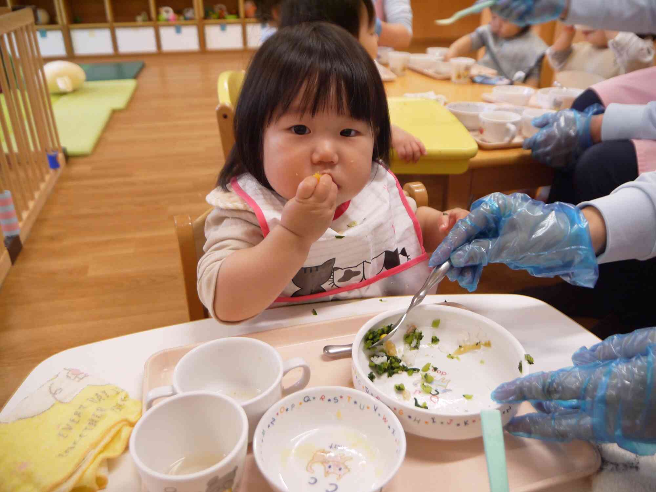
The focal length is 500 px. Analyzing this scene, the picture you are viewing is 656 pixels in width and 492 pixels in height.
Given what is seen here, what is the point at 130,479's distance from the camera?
1.54 feet

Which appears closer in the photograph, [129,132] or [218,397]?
[218,397]

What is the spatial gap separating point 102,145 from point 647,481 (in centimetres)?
341

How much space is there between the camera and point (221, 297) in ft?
2.22

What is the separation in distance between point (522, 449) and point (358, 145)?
48 cm

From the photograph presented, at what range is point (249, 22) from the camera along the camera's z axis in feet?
17.9

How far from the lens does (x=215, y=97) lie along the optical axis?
4.19 metres

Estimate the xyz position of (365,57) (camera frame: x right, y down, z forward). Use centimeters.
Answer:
(6, -31, 81)

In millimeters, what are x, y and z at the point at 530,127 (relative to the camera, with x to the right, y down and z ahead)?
(566, -330, 1392)

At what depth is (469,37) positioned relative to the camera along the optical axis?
2.63 m

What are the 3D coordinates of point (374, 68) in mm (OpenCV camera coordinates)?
(77, -294, 823)

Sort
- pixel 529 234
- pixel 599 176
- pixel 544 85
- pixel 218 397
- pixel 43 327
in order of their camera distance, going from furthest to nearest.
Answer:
1. pixel 544 85
2. pixel 43 327
3. pixel 599 176
4. pixel 529 234
5. pixel 218 397

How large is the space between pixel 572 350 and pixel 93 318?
1559 millimetres

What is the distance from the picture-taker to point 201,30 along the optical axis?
5.46 m

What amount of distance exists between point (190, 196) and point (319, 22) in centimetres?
188

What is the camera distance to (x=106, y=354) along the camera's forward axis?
0.64 m

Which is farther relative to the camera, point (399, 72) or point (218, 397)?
point (399, 72)

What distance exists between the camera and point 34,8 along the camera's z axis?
5016 mm

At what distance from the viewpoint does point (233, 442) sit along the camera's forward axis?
0.46 m

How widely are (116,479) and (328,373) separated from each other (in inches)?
9.9

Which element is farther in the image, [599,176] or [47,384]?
[599,176]

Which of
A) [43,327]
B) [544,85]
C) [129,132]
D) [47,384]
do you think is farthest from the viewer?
[129,132]

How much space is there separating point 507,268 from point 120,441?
175 centimetres
